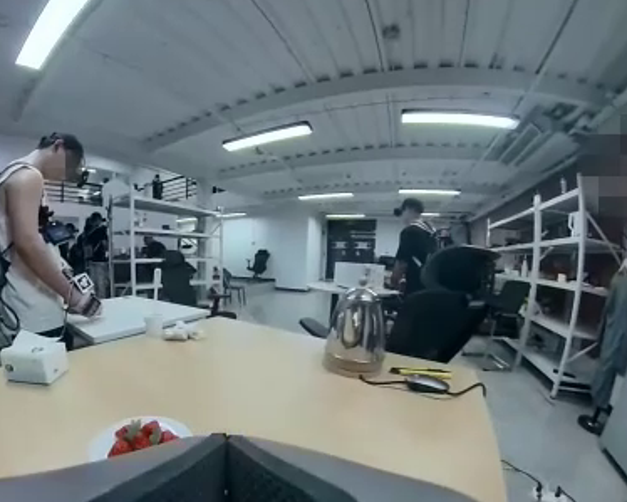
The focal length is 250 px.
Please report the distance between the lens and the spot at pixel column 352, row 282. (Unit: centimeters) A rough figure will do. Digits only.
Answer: 256
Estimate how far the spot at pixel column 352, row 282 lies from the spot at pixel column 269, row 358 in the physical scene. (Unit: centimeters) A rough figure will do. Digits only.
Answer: 199
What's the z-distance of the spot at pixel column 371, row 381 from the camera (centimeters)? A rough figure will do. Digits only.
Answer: 55
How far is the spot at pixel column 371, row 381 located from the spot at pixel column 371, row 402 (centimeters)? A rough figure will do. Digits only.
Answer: 9
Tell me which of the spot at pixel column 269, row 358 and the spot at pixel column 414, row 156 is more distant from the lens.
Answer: spot at pixel column 414, row 156
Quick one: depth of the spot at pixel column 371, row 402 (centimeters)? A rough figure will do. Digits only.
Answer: 46
